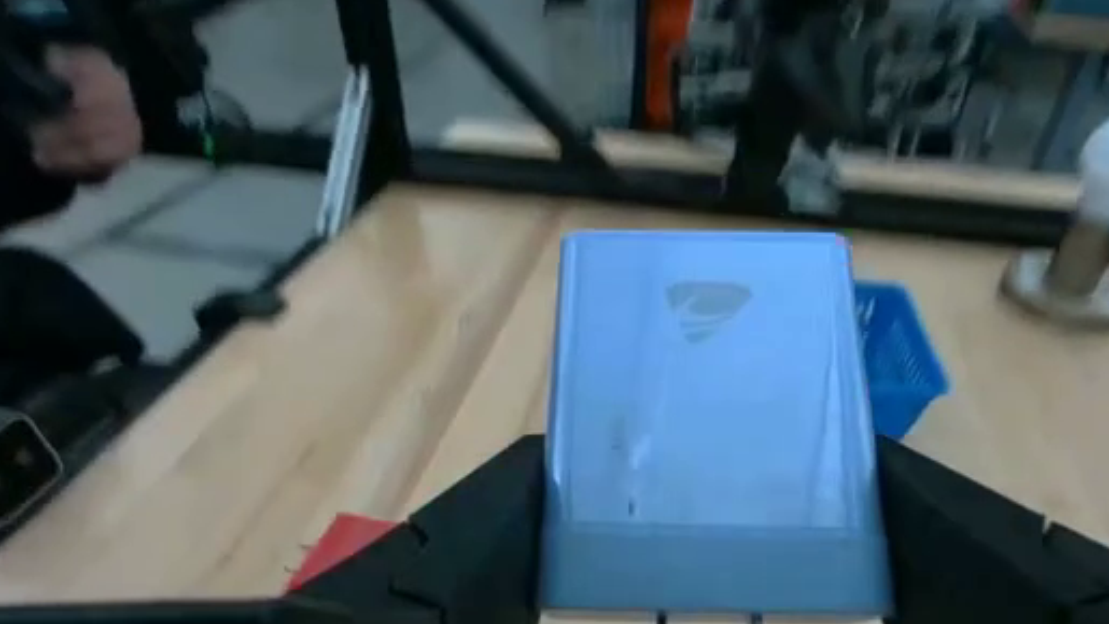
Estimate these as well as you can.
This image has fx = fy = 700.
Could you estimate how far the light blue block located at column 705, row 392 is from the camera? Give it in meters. roughly 0.097 meters
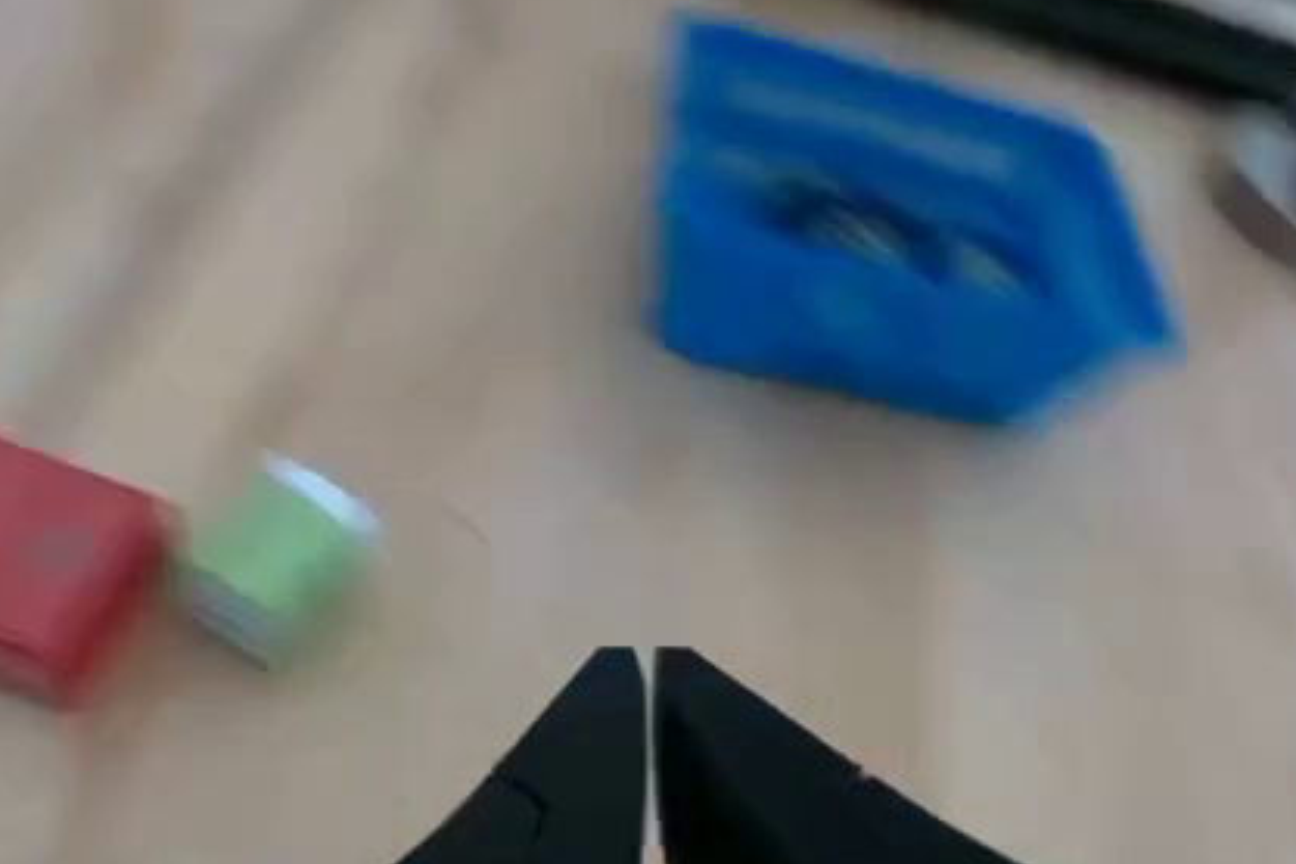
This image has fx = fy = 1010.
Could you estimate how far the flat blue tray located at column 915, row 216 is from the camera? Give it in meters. roughly 0.358 meters
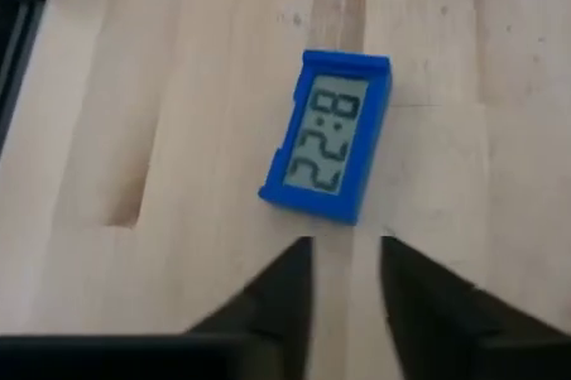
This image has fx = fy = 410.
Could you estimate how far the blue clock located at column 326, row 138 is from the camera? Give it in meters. roughly 0.154 meters
